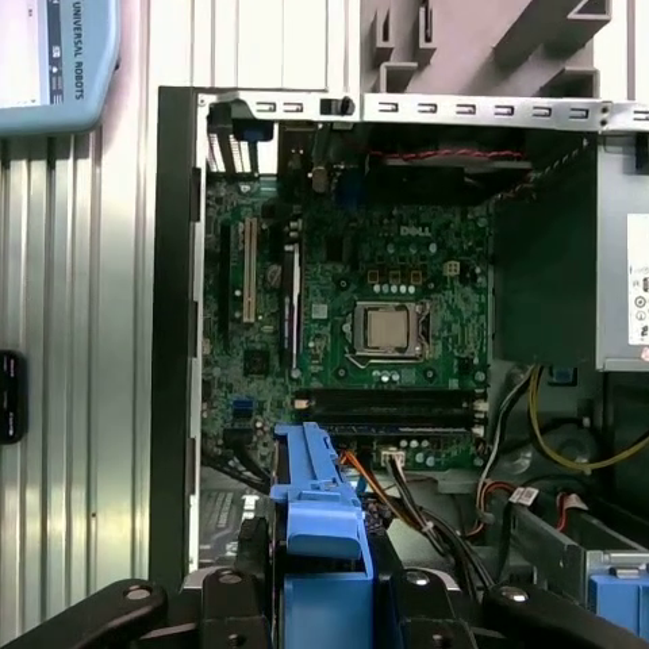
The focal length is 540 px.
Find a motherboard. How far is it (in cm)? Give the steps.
Location: (345, 314)
Edge pixels: (338, 445), (351, 209)
Size in pixels = sqrt((351 - 338)**2 + (445 - 209)**2) = 236 px
True size ~ 19.7 cm
Distance from the camera = focal length * true size / size in pixels = 540 * 19.7 / 236 = 45.1 cm
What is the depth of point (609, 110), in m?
0.302
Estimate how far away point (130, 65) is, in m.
0.468
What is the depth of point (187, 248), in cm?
29.4
